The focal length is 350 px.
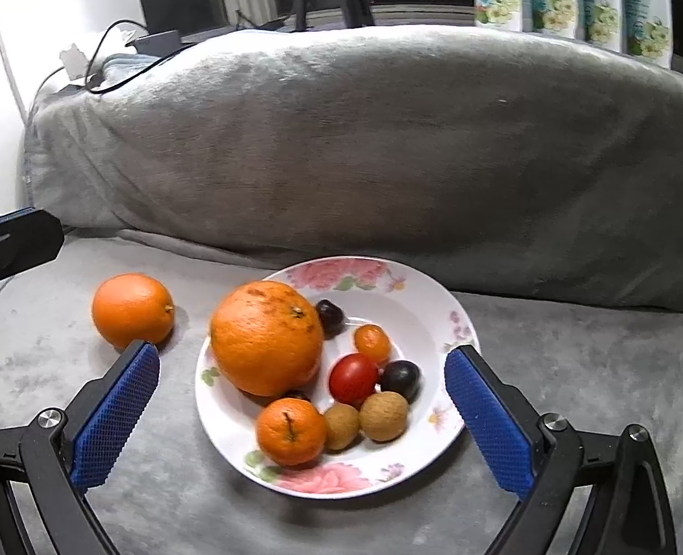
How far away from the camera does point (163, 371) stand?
0.795 feet

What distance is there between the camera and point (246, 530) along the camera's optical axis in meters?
0.156

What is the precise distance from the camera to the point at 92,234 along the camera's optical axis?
394 millimetres

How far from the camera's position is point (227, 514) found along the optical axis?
16.3 centimetres

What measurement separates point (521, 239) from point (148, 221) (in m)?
0.379

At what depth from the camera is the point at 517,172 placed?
0.197m

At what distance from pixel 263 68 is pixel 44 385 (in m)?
0.331

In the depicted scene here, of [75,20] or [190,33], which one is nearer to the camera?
[75,20]

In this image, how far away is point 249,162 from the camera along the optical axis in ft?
0.783

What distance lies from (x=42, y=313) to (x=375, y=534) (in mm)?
400

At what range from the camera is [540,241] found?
0.227 m

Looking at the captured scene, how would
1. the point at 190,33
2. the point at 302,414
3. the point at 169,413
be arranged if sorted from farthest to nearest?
the point at 190,33 > the point at 169,413 > the point at 302,414

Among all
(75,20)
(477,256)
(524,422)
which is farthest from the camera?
(75,20)

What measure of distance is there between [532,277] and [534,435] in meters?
0.211

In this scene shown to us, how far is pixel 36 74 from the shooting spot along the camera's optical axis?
0.302m

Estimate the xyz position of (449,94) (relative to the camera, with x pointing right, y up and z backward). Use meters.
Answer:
(0.066, 0.105, -0.179)

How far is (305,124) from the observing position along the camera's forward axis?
0.688 feet

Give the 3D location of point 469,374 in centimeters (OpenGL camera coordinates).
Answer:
(3.8, -2.9, -9.6)

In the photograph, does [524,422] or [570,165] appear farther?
[570,165]

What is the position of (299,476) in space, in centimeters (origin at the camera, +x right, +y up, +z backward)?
(-1.9, -10.6, -16.2)

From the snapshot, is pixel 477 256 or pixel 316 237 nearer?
pixel 477 256

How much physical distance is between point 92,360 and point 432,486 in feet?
0.943

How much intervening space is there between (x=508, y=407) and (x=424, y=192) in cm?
17.1
